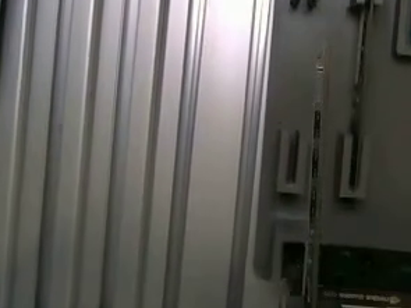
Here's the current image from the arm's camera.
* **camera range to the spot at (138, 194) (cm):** 34.8
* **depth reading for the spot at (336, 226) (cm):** 33.4
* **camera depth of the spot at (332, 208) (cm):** 33.2
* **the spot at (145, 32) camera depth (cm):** 33.7
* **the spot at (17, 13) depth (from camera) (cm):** 34.1
